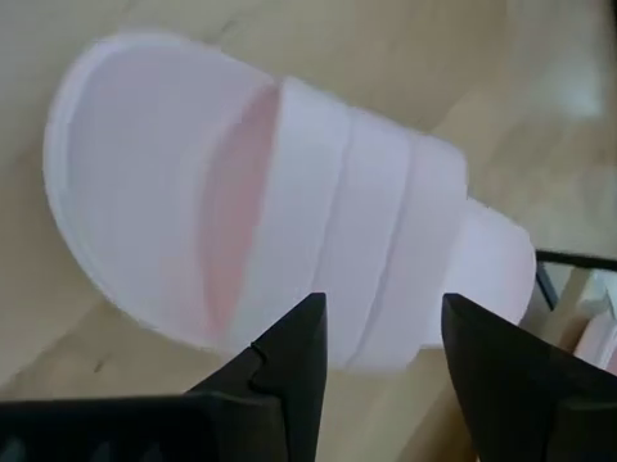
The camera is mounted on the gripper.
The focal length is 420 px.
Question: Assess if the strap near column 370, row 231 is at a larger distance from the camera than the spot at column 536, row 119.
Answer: Nope

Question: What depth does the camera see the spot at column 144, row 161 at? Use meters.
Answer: 0.126 meters

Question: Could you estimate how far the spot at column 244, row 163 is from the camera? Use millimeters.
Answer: 133 millimeters

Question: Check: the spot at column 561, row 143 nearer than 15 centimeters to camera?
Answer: Nope

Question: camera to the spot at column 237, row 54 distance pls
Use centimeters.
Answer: 16.2 centimeters

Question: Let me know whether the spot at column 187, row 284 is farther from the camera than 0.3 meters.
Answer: Nope

